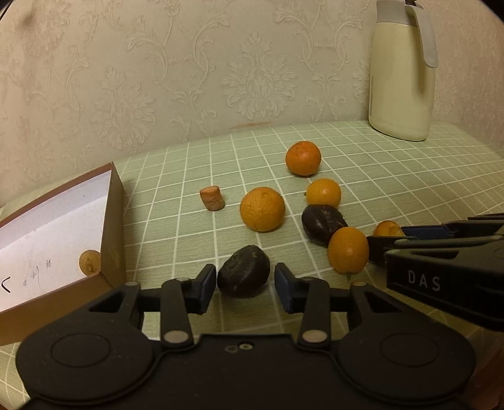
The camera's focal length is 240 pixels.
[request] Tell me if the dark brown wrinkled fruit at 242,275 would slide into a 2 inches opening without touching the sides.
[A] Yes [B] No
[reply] A
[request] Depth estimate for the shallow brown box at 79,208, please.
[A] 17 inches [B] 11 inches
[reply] B
